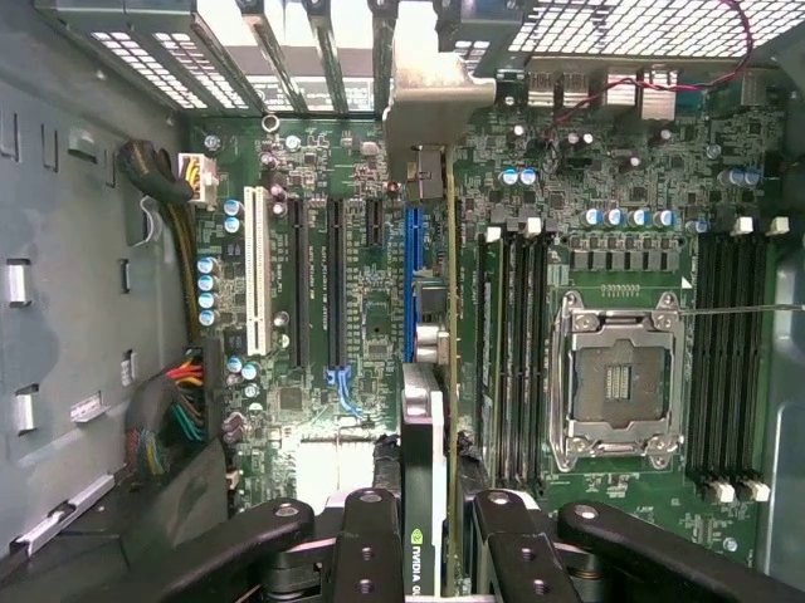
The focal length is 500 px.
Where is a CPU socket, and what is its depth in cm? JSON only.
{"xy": [616, 358], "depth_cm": 27.5}
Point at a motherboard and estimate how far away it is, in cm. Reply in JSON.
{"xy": [610, 226], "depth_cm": 27.0}
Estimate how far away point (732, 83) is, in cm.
25.1
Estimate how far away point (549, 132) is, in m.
0.245
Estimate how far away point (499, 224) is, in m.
0.264
